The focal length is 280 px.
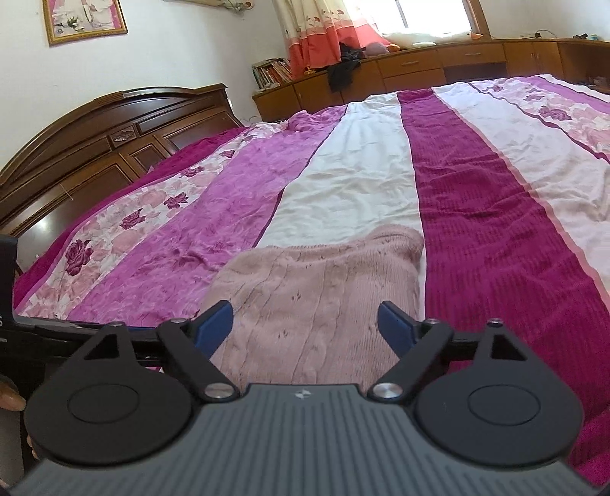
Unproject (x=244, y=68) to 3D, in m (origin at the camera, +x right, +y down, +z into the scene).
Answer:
(-0.577, -1.664, 2.407)

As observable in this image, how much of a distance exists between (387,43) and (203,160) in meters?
2.061

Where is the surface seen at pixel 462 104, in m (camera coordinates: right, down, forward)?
(0.564, -0.473, 0.818)

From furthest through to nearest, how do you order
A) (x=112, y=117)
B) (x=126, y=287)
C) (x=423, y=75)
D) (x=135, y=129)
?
(x=423, y=75), (x=135, y=129), (x=112, y=117), (x=126, y=287)

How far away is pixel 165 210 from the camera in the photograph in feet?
2.736

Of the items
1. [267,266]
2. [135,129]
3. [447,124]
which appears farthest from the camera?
[135,129]

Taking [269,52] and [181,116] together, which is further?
[269,52]

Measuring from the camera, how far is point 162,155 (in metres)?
1.309

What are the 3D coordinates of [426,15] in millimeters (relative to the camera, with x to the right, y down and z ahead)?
(1201, -2164, 1945)

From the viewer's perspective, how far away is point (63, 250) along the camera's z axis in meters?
0.632

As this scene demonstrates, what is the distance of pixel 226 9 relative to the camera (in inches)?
83.96

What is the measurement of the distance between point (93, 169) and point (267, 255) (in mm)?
1134

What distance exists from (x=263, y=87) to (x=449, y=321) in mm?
2853

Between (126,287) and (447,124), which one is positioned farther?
(447,124)

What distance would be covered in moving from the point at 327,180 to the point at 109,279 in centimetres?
56.3

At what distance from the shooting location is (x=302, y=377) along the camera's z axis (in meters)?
0.185

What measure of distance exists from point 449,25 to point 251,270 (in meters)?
3.011

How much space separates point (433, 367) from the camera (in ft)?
0.217

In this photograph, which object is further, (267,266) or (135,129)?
(135,129)

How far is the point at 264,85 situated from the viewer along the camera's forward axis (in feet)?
8.348

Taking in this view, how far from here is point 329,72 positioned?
6.995ft

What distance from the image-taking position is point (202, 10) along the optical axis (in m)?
1.806

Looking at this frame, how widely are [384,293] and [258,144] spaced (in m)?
1.098
